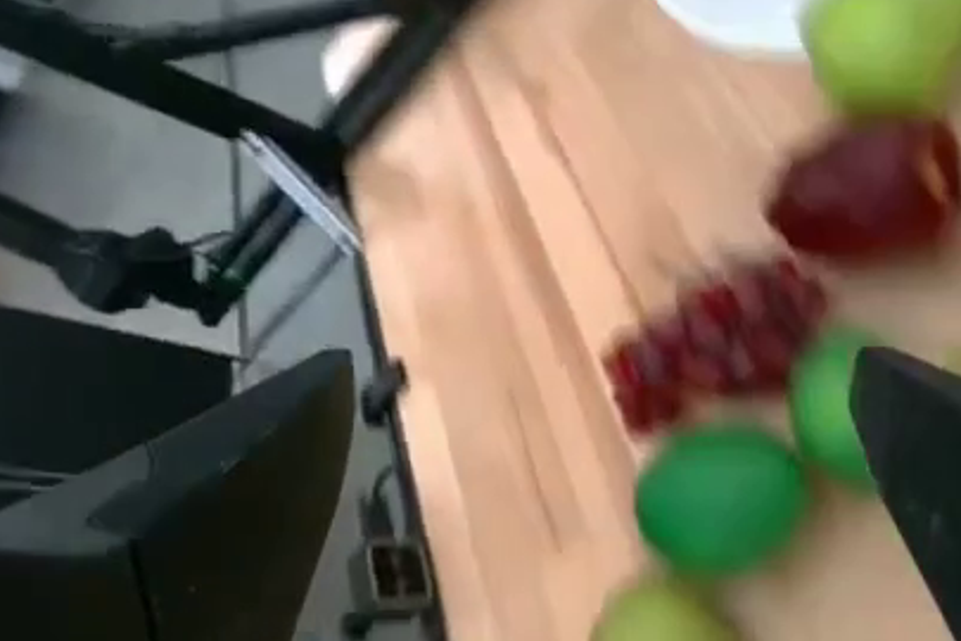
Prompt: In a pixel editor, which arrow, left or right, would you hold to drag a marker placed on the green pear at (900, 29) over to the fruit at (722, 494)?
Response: left

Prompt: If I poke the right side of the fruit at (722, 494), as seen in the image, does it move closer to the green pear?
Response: no

